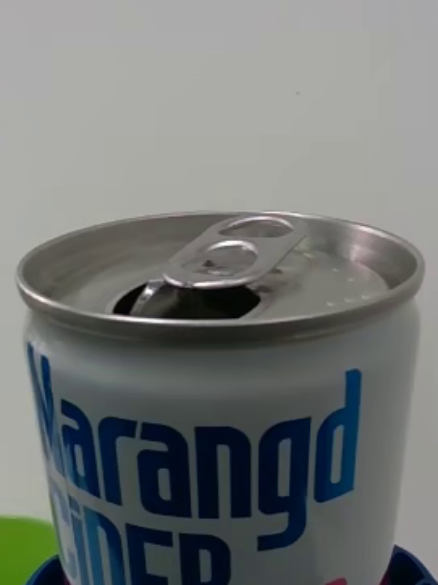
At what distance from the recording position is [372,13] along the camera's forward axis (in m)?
0.511

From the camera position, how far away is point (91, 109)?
64.7cm

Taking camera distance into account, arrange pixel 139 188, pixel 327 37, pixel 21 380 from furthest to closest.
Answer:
pixel 21 380, pixel 139 188, pixel 327 37

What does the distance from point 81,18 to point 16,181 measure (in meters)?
0.181

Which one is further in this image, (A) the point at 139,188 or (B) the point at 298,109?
(A) the point at 139,188

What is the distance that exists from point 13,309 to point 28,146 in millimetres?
179

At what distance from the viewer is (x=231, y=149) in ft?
1.883

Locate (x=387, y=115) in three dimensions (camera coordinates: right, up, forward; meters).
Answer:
(0.132, 0.139, 0.510)

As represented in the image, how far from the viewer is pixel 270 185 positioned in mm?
559

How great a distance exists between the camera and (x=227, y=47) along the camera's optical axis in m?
0.572

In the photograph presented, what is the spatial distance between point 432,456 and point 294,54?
0.351 meters

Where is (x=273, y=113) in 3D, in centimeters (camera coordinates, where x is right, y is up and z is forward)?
(4.7, 15.1, 55.4)

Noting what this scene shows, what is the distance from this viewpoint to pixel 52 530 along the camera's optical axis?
1.758 ft

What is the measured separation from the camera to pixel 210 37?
57.9 centimetres

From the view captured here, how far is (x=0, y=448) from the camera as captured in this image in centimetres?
74.2

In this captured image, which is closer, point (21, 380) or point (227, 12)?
point (227, 12)

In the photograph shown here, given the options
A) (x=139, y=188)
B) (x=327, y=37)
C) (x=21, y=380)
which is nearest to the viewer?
(x=327, y=37)

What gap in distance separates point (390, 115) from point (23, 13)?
1.330 ft

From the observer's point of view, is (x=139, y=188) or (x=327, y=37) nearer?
(x=327, y=37)

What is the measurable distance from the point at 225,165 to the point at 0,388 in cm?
37.9

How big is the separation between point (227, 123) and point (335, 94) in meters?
0.100

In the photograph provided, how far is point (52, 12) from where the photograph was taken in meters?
0.661

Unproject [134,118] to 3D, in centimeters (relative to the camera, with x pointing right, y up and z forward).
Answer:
(-8.0, 16.5, 62.3)
